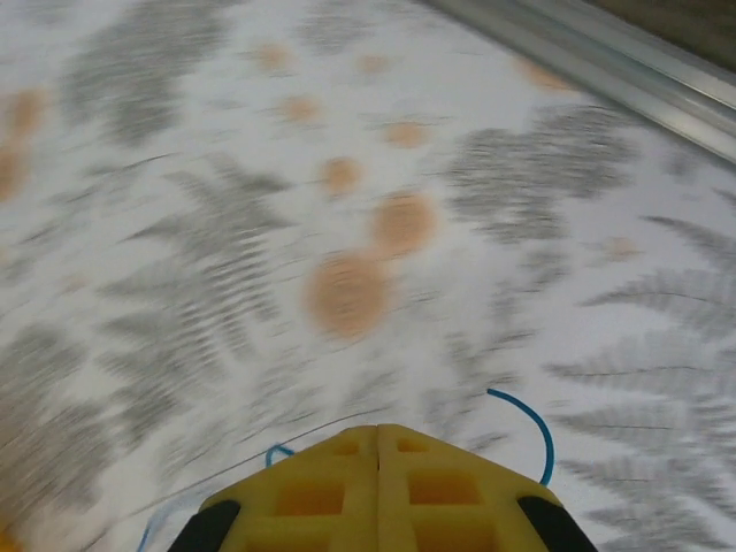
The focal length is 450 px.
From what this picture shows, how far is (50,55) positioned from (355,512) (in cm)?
33.4

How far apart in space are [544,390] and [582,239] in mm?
64

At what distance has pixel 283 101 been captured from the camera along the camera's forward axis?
227mm

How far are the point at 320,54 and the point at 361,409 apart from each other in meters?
0.174

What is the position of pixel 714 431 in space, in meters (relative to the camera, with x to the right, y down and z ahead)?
(0.127, 0.058, 0.165)

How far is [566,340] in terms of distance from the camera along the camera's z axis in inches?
7.13

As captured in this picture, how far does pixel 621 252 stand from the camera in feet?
0.590

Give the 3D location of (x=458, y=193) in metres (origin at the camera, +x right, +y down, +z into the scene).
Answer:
(0.038, -0.036, 0.199)

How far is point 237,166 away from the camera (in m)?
0.230

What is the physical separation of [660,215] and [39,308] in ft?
1.038

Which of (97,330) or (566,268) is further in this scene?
(97,330)

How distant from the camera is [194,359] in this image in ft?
0.733

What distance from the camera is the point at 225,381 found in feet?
0.714

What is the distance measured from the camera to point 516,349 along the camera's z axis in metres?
0.186

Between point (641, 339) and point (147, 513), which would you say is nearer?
point (641, 339)

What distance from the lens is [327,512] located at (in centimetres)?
7.3

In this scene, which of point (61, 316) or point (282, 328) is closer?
point (282, 328)
